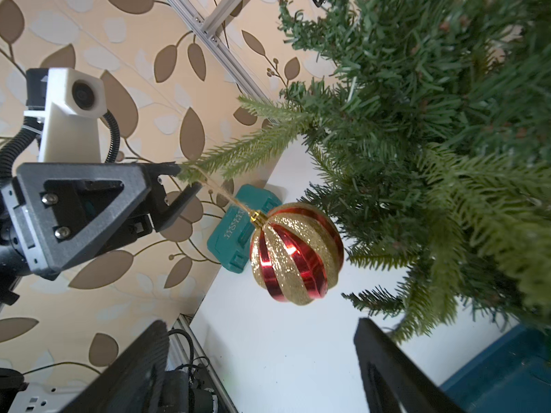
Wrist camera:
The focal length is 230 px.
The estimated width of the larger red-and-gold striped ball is 6.9 cm.
